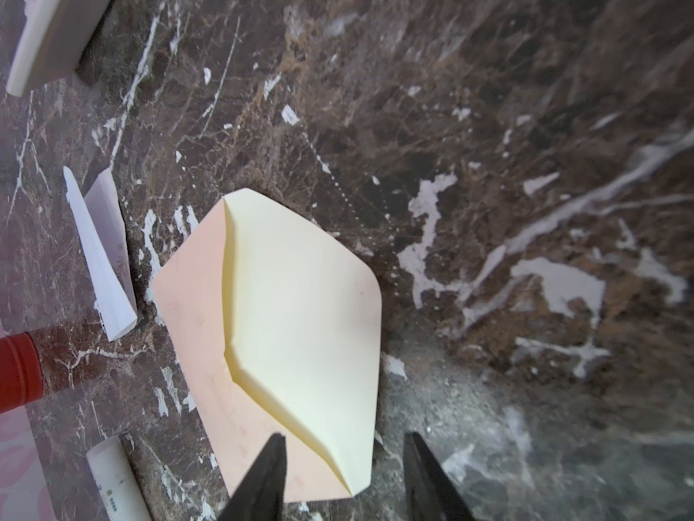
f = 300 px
### Suppose the image is mirrored across its horizontal midline. Is the white cylindrical glue stick at pixel [120, 492] then left or right of centre?
Left.

### If the camera's far clipping plane were pulled steadily inward, which of the peach envelope at pixel [267, 297] or the white cylindrical glue stick at pixel [120, 492] would get clipped first?
The white cylindrical glue stick.

### To bring the white cylindrical glue stick at pixel [120, 492] into the middle of the view after focusing on the peach envelope at pixel [267, 297], should I tell the operator to pan right or left?
Left.

